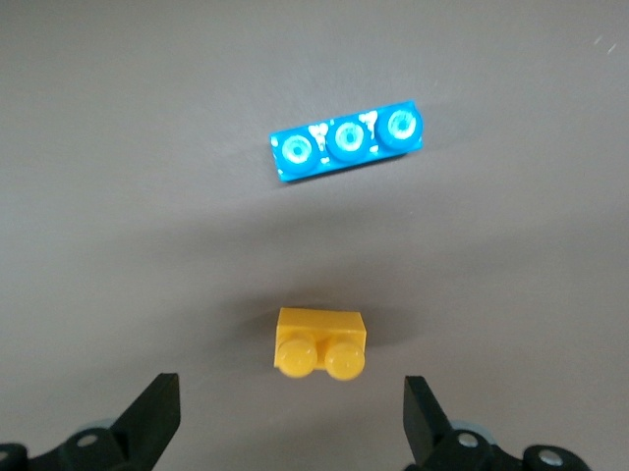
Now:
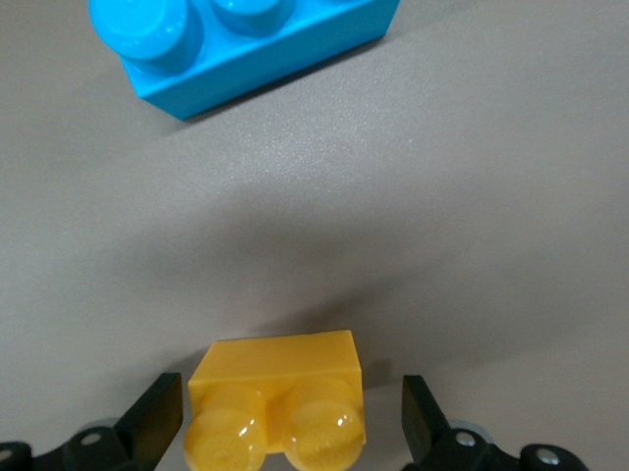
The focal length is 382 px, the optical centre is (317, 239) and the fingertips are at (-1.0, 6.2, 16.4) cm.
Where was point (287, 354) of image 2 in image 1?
[326, 319]
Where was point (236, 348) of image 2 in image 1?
[296, 312]
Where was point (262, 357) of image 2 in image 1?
[313, 319]
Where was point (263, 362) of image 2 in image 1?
[314, 321]
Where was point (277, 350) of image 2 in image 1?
[321, 316]
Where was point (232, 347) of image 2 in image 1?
[293, 311]
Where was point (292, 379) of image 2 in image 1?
[330, 332]
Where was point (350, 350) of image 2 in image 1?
[360, 322]
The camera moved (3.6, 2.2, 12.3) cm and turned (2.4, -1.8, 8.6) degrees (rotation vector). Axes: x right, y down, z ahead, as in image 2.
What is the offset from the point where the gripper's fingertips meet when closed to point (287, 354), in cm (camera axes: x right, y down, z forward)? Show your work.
Match in image 1: (326, 319)
Lens distortion: small
Without the rotation = (326, 319) rotated by (-2.4, 1.8, -8.6) degrees = (351, 333)
Disparity in x = 351 - 287 = 64 px
Pixels from centre = 351 - 317 = 34 px
Depth = (focal length * move right - pixels from centre * move ahead) / disparity = (382 * 3.6 - 34 * 12.3) / 64 = (1375.2 - 418.2) / 64 = 957 / 64 = 15.0 cm
Right of the camera = (x - centre x) * depth / focal length = (287 - 317) * 15.0 / 382 = -1.2 cm
Down from the camera = (y - centre y) * depth / focal length = (354 - 239) * 15.0 / 382 = 4.5 cm
From the fingertips = (right, down, depth) - fingertips = (-1.2, 4.5, 15.0) - (-1.0, 6.2, 16.4) = (-0.2, -1.7, -1.4) cm
Is that point where the fingertips would close? no
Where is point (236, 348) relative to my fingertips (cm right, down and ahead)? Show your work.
Match in image 1: (296, 312)
Lens distortion: small
Without the rotation = (296, 312) rotated by (-2.4, 1.8, -8.6) degrees = (320, 330)
Disparity in x = 320 - 236 = 84 px
Pixels from centre = 320 - 317 = 3 px
Depth = (focal length * move right - pixels from centre * move ahead) / disparity = (382 * 3.6 - 3 * 12.3) / 84 = (1375.2 - 36.9) / 84 = 1338.3 / 84 = 15.9 cm
Right of the camera = (x - centre x) * depth / focal length = (236 - 317) * 15.9 / 382 = -3.4 cm
Down from the camera = (y - centre y) * depth / focal length = (348 - 239) * 15.9 / 382 = 4.5 cm
From the fingertips = (right, down, depth) - fingertips = (-3.4, 4.5, 15.9) - (-1.0, 6.2, 16.4) = (-2.4, -1.7, -0.5) cm
Is that point where the fingertips would close? maybe
